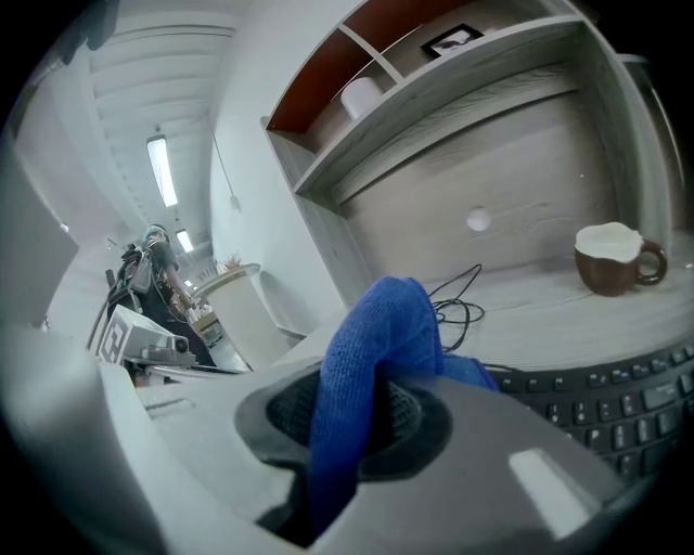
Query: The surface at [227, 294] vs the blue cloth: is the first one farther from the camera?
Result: yes
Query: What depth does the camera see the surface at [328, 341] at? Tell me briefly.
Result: The surface at [328, 341] sits about 33.1 cm away.
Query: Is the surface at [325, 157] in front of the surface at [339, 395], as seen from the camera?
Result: no
